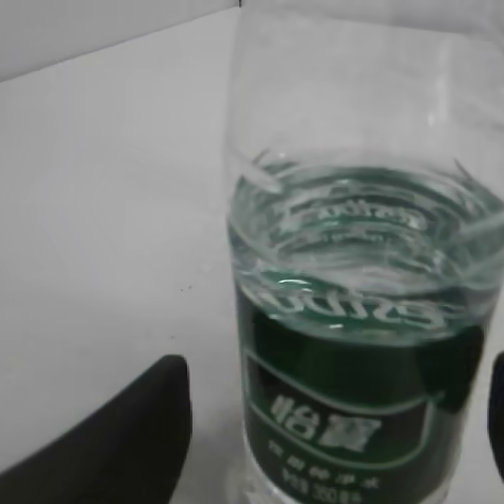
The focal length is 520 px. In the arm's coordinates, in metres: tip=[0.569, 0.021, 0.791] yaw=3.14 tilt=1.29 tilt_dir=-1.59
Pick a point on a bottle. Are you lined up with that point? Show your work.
Bottle: at (371, 319)
Where the gripper would land, going straight down: (331, 500)
Offset right in the picture ≈ 0.003 m
Offset up in the picture ≈ -0.009 m (measured parallel to the ground, though from here the point appears above the landing spot)
Picture right, in the arm's axes = (cos(yaw), sin(yaw)) = (cos(3.14), sin(3.14)) = (-1.000, 0.002)
Picture up, in the arm's axes = (-sin(yaw), cos(yaw)) = (-0.002, -1.000)
Move = offset right * picture right + offset up * picture up = 0.003 * (-1.000, 0.002) + (-0.009) * (-0.002, -1.000) = (-0.003, 0.009) m
New position = tip + move = (0.569, 0.021) + (-0.003, 0.009) = (0.566, 0.030) m
Length of the move = sqrt((-0.003)^2 + 0.009^2) = 0.009 m
Lined up (within 0.02 m)? 0.009 < 0.02, so yes
